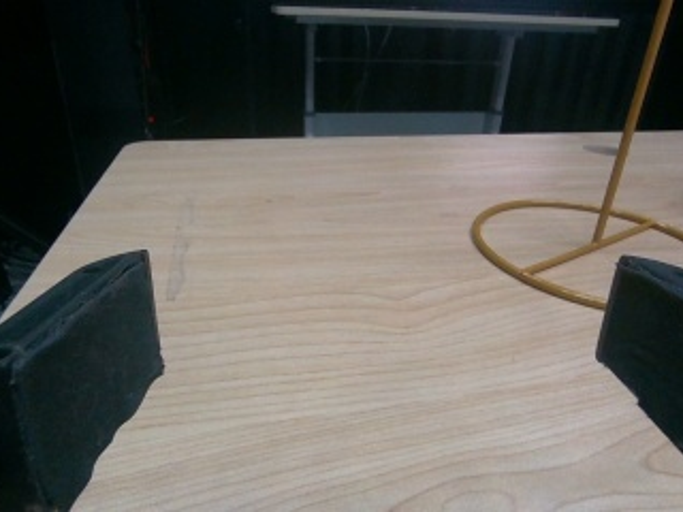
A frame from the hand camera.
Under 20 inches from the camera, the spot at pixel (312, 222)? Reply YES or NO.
YES.
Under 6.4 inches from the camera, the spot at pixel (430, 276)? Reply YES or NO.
NO.
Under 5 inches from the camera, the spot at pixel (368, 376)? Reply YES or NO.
NO.
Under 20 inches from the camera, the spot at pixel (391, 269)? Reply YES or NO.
YES.
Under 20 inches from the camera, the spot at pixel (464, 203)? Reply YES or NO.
YES.
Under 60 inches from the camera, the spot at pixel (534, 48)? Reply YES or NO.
NO.
